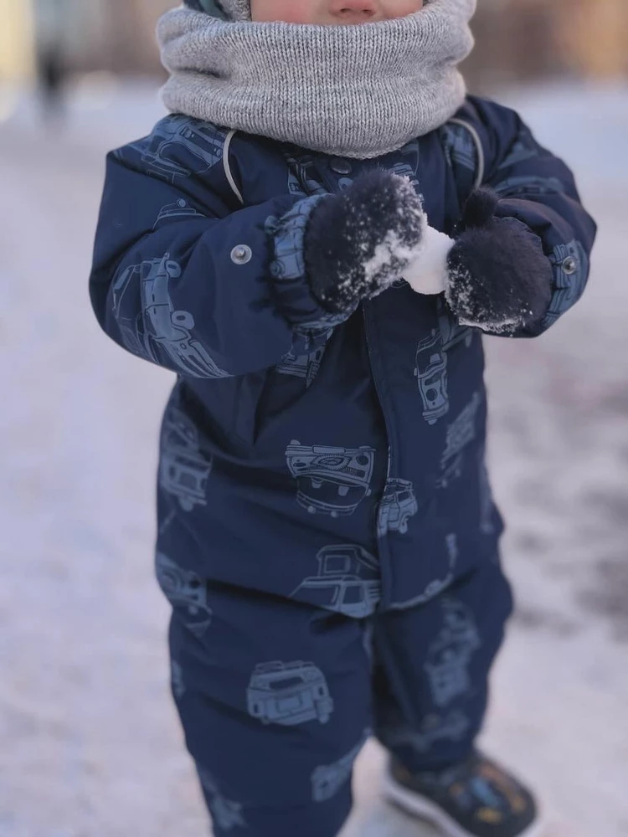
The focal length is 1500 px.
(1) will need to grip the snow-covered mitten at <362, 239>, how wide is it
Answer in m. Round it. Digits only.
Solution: 0.07
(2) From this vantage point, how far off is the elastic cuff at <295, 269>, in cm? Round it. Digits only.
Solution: 96
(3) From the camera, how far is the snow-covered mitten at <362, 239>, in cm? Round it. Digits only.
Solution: 94
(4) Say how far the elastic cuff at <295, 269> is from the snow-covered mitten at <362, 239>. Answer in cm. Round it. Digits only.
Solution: 5
